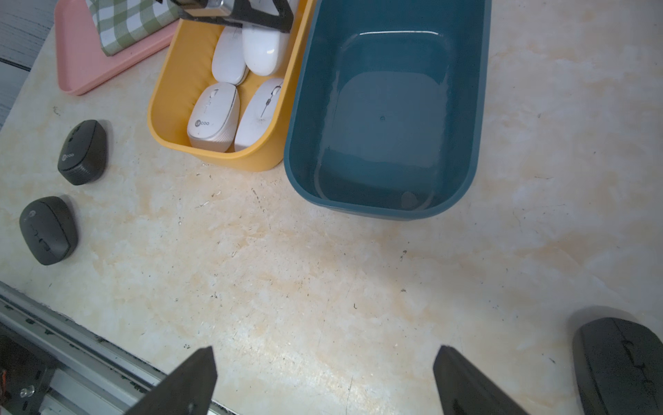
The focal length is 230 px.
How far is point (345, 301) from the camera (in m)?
0.242
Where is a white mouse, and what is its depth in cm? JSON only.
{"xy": [215, 116], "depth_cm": 27.7}
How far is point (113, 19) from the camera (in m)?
0.358
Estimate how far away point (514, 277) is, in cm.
21.7
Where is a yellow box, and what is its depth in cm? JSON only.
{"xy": [185, 76], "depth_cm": 28.2}
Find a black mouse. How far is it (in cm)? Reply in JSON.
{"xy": [54, 225], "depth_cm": 30.7}
